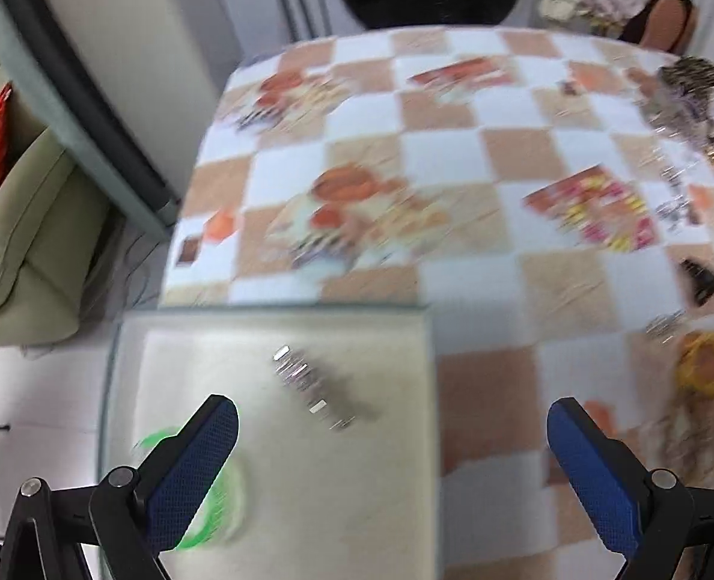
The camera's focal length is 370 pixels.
1. Please determine whether the spot at pixel (77, 223) is closer to the camera than the spot at pixel (540, 121).
a) No
b) Yes
a)
2. Please determine whether the spot at pixel (464, 293) is closer to the camera than the spot at pixel (155, 186).
a) Yes
b) No
a)
3. Please report the distance between the lens and the spot at pixel (336, 434).
a) 34.2 centimetres
b) 58.2 centimetres
c) 20.1 centimetres
c)
4. Camera-to-spot at pixel (451, 554) range?
a) 16.4 centimetres
b) 7.8 centimetres
c) 3.7 centimetres
d) 1.8 centimetres
a)
5. How far away does the spot at pixel (354, 472) sit from the point where this was shot?
a) 19.0 centimetres
b) 10.7 centimetres
a)
